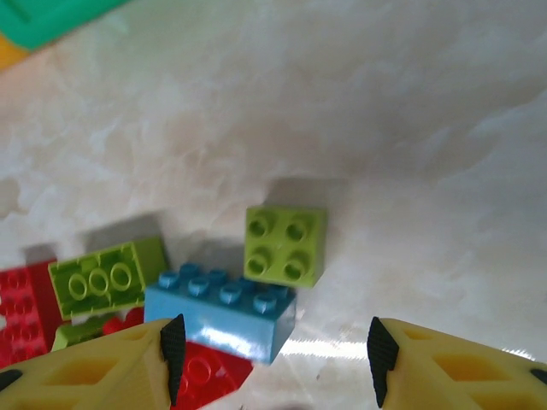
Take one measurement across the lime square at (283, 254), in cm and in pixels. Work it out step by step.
True size ≈ 3.3 cm
Endpoints: (282, 284), (287, 207)
Size in pixels = √((287 - 282)² + (284 - 207)²) = 77 px
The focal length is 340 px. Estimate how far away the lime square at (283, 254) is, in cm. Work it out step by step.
Distance = focal length × true size / size in pixels = 340 × 3.3 / 77 = 14.6 cm
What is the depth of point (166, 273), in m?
0.157
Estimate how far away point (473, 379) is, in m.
0.070
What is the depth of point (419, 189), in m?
0.138
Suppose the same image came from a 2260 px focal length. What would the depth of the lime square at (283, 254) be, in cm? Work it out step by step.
Distance = focal length × true size / size in pixels = 2260 × 3.3 / 77 = 96.9 cm
